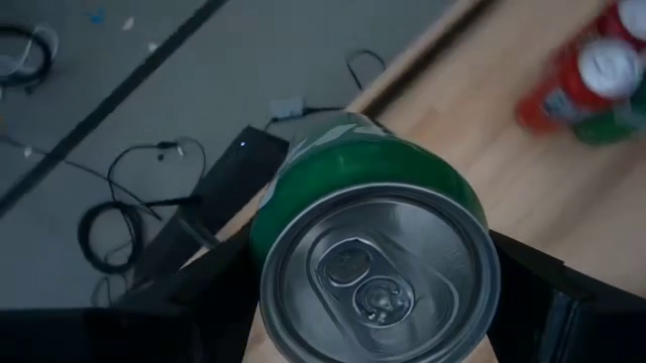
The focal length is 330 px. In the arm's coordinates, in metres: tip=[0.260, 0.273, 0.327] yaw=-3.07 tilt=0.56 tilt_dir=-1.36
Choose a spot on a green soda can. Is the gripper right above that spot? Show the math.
Green soda can: at (368, 242)
Spot straight below the gripper: (355, 241)
Offset right in the picture ≈ 0.003 m
Offset up in the picture ≈ -0.002 m
Picture right, in the arm's axes = (cos(yaw), sin(yaw)) = (cos(-3.07), sin(-3.07)) = (-0.997, -0.072)
Picture up, in the arm's axes = (-sin(yaw), cos(yaw)) = (0.072, -0.997)
Move = offset right × picture right + offset up × picture up = 0.003 × (-0.997, -0.072) + (-0.002) × (0.072, -0.997) = (-0.003, 0.002) m
Goal = tip + move = (0.260, 0.273) + (-0.003, 0.002) = (0.257, 0.275) m
Length of the move = √((-0.003)² + 0.002²) = 0.004 m
Lined up (within 0.02 m)? 0.004 < 0.02, so yes
